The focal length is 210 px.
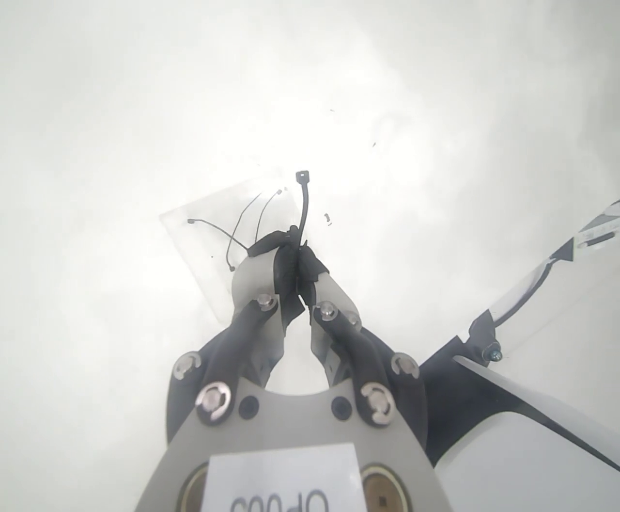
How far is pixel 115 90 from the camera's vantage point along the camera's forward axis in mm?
167

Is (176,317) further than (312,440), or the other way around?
(176,317)

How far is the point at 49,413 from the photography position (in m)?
0.215

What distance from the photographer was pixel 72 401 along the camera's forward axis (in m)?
0.215

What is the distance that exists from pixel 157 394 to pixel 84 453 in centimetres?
10.3

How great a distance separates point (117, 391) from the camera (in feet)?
0.716

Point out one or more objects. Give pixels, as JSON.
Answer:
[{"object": "clear glossy plastic sheet", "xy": [194, 243]}, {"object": "thin black plastic zip tie", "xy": [304, 206]}]

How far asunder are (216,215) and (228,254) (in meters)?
0.038

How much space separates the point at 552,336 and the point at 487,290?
1598mm

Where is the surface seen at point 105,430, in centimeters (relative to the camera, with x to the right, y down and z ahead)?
(-20.1, 18.4, 22.5)

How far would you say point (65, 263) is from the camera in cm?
18.9

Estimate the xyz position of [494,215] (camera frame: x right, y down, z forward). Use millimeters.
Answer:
(206, -41, 227)

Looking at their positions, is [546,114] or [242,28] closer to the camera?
[242,28]

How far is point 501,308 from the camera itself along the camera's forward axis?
115.6 cm

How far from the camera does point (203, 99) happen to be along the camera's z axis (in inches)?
6.87

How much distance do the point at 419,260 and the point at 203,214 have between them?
22.0cm

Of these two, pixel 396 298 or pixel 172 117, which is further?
pixel 396 298

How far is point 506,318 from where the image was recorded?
1156 mm
